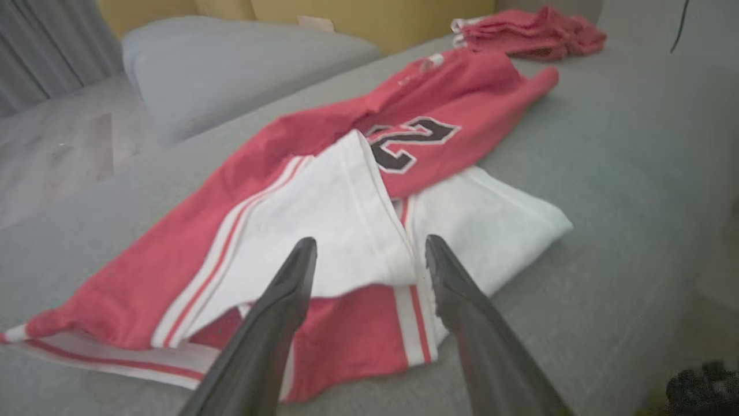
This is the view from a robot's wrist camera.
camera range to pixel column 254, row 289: 15 centimeters
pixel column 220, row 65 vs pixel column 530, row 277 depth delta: 48 centimeters
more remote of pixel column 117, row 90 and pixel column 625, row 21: pixel column 117, row 90
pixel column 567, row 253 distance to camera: 18 centimeters
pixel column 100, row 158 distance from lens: 127 centimeters
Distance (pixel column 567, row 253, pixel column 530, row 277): 3 centimeters
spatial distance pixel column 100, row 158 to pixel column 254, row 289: 167 centimeters
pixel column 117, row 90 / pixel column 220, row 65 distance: 231 centimeters
